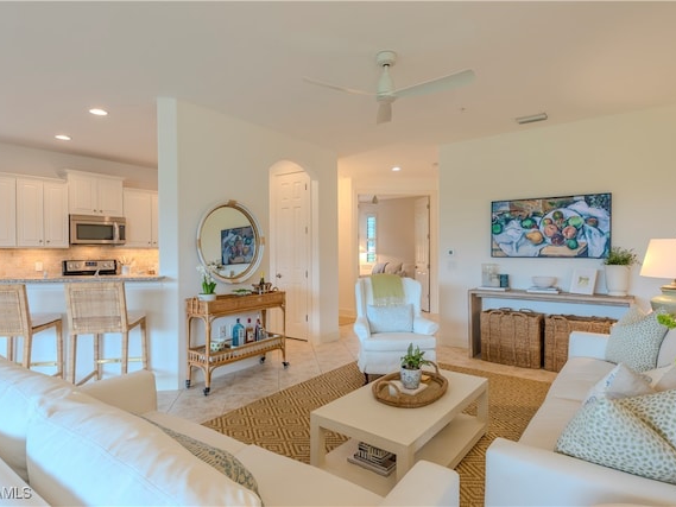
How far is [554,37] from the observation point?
8.37 ft

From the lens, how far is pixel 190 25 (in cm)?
235

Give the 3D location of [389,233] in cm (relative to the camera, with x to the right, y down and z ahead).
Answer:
(120, -48, 914)

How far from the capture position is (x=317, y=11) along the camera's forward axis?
2213mm

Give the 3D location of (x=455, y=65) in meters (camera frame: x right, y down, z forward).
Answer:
(0.88, -1.41, 2.92)

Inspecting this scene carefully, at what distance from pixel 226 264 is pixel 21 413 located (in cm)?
295

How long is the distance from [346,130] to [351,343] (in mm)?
2772

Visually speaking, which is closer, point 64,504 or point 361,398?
point 64,504

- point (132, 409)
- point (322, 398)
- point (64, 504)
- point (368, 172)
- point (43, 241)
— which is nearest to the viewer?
point (64, 504)

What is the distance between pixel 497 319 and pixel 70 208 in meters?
5.67

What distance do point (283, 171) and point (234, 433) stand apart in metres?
3.78

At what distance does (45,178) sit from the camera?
4975 mm

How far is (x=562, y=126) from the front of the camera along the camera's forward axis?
4.35 metres

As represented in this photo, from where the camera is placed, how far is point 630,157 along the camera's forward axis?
403cm

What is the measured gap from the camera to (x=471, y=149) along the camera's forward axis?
16.2ft

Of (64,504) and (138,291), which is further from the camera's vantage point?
(138,291)

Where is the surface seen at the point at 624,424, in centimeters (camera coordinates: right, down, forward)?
(88, 52, 120)

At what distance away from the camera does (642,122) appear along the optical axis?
13.0ft

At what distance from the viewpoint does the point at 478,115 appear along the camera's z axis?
3995 mm

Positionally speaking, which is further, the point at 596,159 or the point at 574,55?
the point at 596,159

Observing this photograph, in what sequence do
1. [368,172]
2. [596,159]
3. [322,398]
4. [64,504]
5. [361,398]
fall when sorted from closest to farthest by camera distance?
[64,504] < [361,398] < [322,398] < [596,159] < [368,172]

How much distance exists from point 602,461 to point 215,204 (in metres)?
3.50

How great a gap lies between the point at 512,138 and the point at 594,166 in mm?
923
